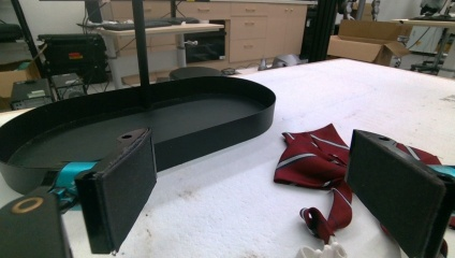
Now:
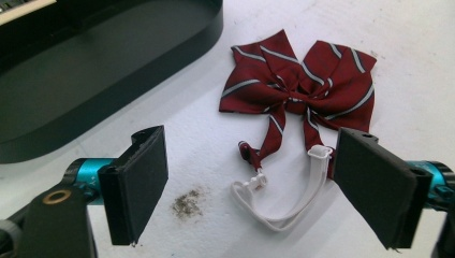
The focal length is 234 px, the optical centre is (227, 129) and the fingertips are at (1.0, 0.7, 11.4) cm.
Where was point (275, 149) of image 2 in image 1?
[345, 224]
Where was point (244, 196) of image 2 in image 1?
out of view
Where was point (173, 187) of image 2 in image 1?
[220, 251]
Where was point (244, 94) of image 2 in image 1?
[301, 166]
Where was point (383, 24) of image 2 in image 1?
[427, 133]
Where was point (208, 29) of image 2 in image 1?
[259, 116]
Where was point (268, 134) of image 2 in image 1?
[335, 206]
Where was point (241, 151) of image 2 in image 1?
[306, 218]
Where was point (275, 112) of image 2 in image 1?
[337, 187]
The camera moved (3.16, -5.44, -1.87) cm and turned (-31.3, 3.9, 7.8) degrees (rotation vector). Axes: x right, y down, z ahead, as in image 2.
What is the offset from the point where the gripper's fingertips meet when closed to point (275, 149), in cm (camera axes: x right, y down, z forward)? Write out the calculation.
In image 1: (345, 224)
Lens distortion: small
With the camera's turn undone = (345, 224) rotated by (31.3, -3.9, -7.8) degrees = (323, 76)
Disparity in y = 76 - 149 = -73 px
Pixels from centre = 76 - 129 = -53 px
Depth = (focal length × move down - pixels from centre × move ahead) / disparity = (234 × (-5.44) - (-53) × (-1.87)) / (-73) = (-1272.96 - 99.11) / (-73) = -1372.07 / (-73) = 18.8 cm
Right of the camera = (x - centre x) × depth / focal length = (275 - 227) × 18.8 / 234 = 3.9 cm
Down from the camera = (y - centre y) × depth / focal length = (149 - 129) × 18.8 / 234 = 1.6 cm
From the fingertips = (right, down, depth) - fingertips = (3.9, 1.6, 18.8) - (1.0, 0.7, 11.4) = (2.9, 0.9, 7.4) cm
If I closed now, would that point be between the fingertips? no
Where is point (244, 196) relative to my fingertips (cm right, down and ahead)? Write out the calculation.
In image 1: out of view, so can't triangulate
Estimated depth ≈ 17.3 cm
Right of the camera = (x - centre x) × depth / focal length = (244 - 227) × 17.3 / 234 = 1.3 cm
Down from the camera = (y - centre y) × depth / focal length = (196 - 129) × 17.3 / 234 = 5.0 cm
From the fingertips = (right, down, depth) - fingertips = (1.3, 5.0, 17.3) - (1.0, 0.7, 11.4) = (0.3, 4.3, 5.9) cm
If I closed now, would that point be between the fingertips? no
